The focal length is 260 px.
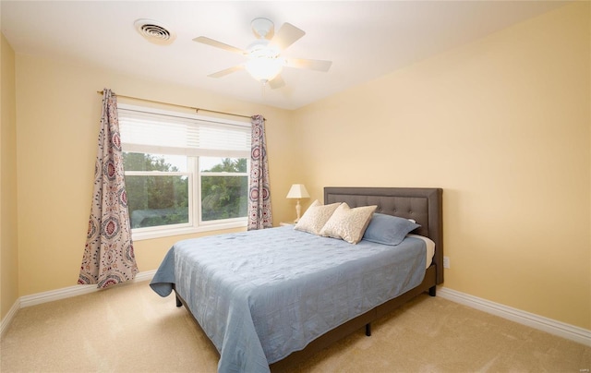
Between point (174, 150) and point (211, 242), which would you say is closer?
point (211, 242)

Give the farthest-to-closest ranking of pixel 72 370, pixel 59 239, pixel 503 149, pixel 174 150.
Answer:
pixel 174 150 → pixel 59 239 → pixel 503 149 → pixel 72 370

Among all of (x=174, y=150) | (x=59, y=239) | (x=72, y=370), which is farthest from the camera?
(x=174, y=150)

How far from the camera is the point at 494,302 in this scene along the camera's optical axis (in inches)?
91.4

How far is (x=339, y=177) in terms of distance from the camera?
148 inches

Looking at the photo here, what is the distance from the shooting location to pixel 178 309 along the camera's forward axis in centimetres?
247

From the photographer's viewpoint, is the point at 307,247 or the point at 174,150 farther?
the point at 174,150

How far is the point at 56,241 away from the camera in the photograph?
2.70 metres

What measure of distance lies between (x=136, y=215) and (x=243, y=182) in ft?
5.00

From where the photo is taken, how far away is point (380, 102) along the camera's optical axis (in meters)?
3.17

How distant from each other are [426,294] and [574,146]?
5.84 feet

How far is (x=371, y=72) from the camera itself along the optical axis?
3.03 meters

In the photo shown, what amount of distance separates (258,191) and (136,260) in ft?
5.89

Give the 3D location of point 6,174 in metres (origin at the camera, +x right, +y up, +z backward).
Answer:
(-2.52, 0.10, -2.24)

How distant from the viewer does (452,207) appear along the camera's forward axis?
8.49 feet

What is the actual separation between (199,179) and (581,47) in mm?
3969

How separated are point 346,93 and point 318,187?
1.48 meters

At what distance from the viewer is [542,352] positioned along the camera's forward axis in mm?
1797

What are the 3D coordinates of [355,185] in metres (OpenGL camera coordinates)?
(0.82, 0.02, -3.53)

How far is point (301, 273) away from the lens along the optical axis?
167cm

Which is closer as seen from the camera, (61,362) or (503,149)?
(61,362)

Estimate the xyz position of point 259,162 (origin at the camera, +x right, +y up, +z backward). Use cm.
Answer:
(-55, 36, -398)

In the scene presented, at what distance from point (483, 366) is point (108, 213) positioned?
360cm
